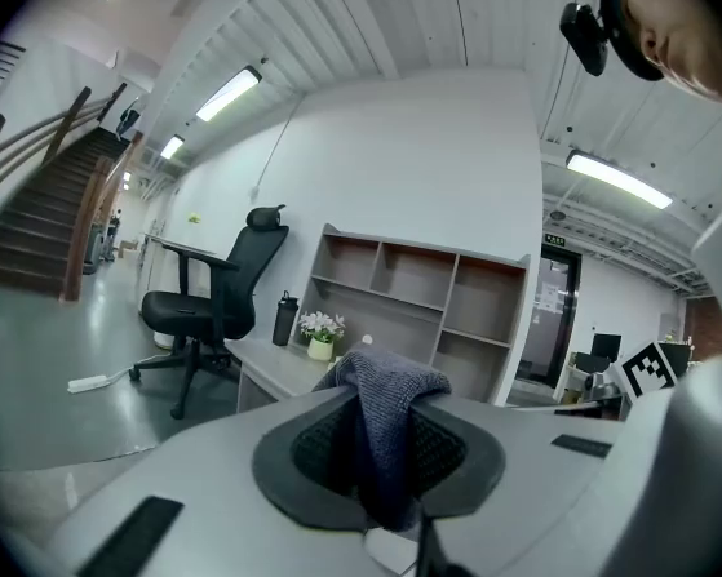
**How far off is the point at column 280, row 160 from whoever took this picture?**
Depth: 1.41 meters.

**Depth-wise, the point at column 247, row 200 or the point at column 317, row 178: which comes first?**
the point at column 317, row 178

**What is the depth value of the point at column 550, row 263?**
2.34 meters or so.

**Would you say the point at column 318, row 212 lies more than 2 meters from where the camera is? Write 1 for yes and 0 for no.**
0

